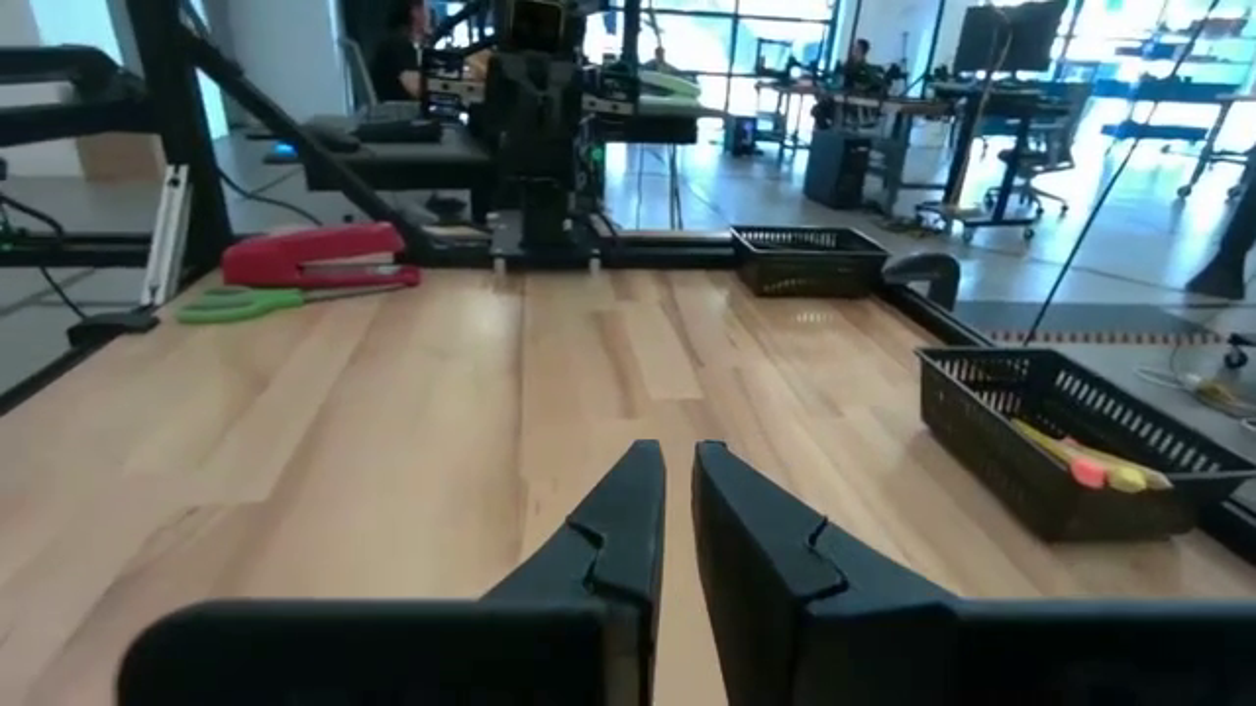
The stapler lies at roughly 62.3 cm from the camera.
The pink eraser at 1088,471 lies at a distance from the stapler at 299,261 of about 64.5 cm.
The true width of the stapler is 5.8 cm.
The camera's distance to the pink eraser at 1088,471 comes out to 29.7 cm.
